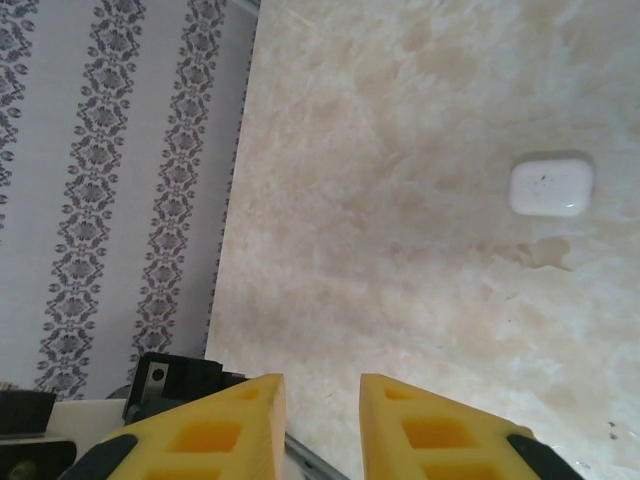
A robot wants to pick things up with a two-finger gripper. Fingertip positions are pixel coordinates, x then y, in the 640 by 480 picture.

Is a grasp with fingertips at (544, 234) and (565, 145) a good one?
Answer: Yes

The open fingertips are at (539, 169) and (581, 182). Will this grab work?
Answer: No

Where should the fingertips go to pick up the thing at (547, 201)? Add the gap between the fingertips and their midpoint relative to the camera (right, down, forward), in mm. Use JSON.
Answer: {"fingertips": [[546, 230], [557, 151]], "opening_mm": 65, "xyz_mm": [188, -44, 317]}

